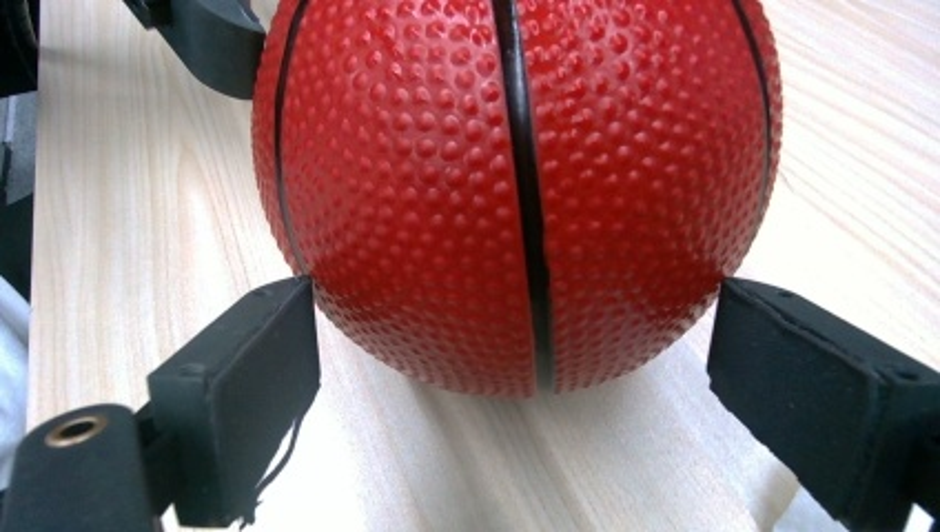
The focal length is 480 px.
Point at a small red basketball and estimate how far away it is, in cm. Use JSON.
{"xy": [517, 149], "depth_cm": 6.7}
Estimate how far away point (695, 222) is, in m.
0.076
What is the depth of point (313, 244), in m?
0.085
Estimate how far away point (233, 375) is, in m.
0.065
